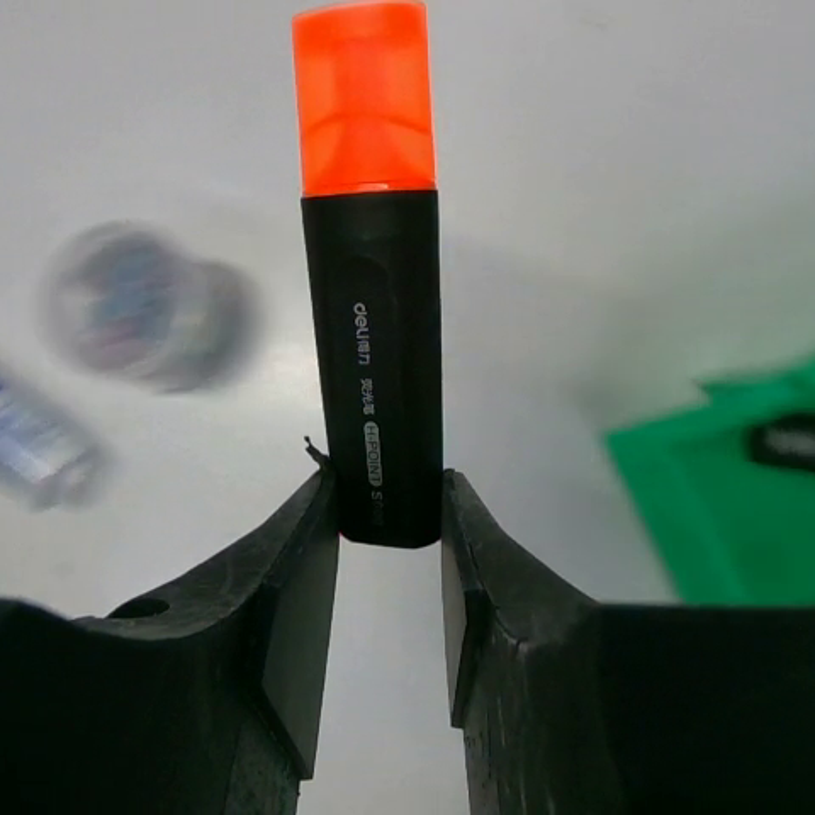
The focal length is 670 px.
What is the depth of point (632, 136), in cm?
29.4
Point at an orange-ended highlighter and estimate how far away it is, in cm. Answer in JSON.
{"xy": [360, 55], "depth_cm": 11.0}
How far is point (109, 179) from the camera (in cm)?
29.8
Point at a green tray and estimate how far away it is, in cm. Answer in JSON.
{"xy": [746, 533], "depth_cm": 29.2}
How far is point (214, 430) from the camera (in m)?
0.297
